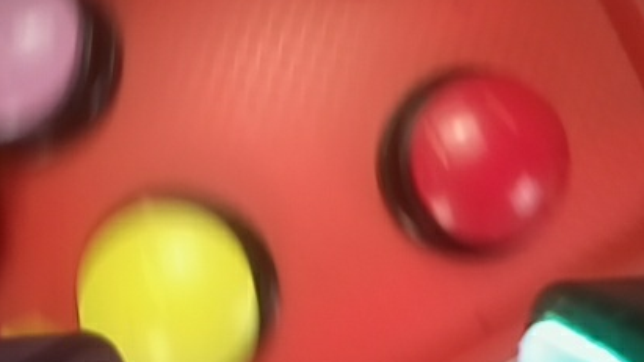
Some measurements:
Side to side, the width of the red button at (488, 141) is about 0.07m.
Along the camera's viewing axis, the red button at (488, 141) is 0.21m out.
